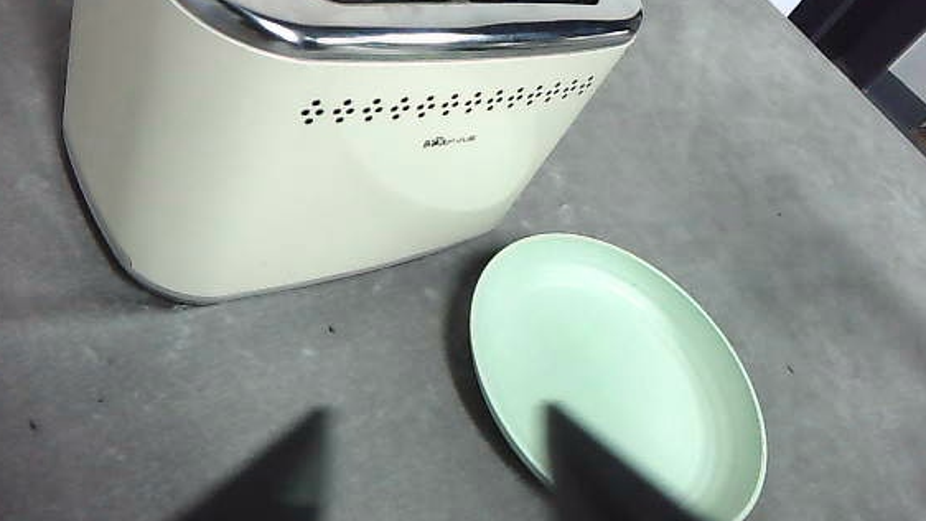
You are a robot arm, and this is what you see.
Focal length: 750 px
How far does the TCP still need to travel forward to reach the level of the plate at pixel x=617, y=358? Tell me briefly. Answer: 32.3 centimeters from the fingertips.
Is the plate at pixel x=617, y=358 found on the right side of the jaws from the camera's view? Answer: yes
